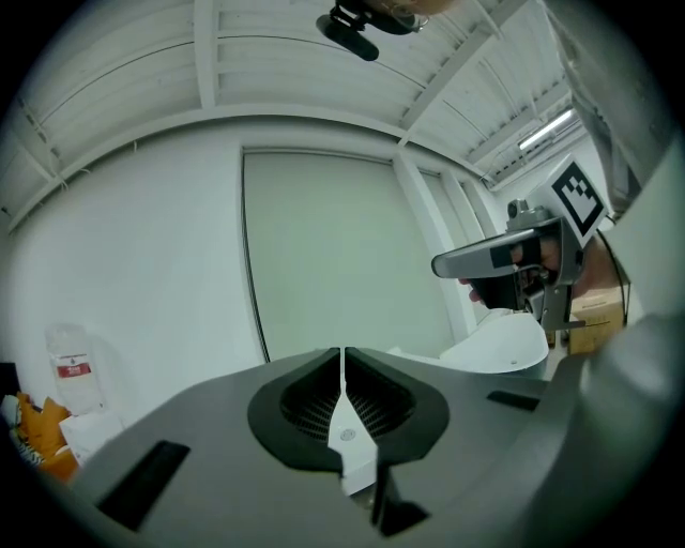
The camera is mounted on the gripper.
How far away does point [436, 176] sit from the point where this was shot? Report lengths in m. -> 2.076 meters.
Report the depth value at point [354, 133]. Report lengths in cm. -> 133.5 centimeters.
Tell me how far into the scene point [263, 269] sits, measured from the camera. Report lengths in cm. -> 93.3 centimeters.
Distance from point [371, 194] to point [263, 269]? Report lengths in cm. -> 115.8 centimeters.
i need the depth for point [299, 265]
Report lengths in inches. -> 40.0 inches.
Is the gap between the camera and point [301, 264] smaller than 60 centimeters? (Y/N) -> N.
